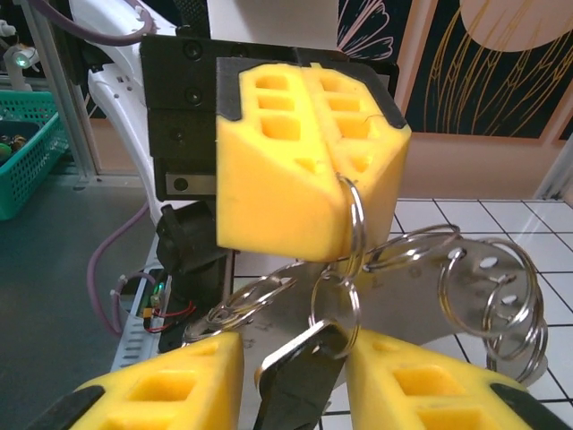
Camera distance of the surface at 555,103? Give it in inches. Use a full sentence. The range from the camera to the surface at 555,103 is 27.5 inches.
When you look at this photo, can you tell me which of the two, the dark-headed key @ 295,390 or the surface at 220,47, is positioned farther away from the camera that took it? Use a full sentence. Given the dark-headed key @ 295,390 and the surface at 220,47, the farther one from the lens is the surface at 220,47.
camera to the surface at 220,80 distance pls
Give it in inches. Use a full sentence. Looking through the camera, the surface at 220,80 is about 3.8 inches away.
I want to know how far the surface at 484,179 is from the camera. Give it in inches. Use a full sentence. The range from the camera to the surface at 484,179 is 31.2 inches.
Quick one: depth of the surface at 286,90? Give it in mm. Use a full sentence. From the lens, the surface at 286,90 is about 105 millimetres away.
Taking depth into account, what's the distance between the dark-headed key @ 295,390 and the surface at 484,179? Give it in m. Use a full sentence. In the real scene, the dark-headed key @ 295,390 and the surface at 484,179 are separated by 0.845 metres, point to point.
